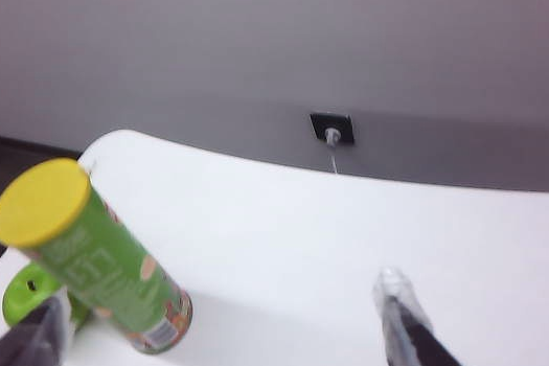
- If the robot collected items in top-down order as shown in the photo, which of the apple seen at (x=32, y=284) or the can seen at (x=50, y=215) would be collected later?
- The apple
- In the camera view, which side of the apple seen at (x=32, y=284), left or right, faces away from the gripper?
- Left
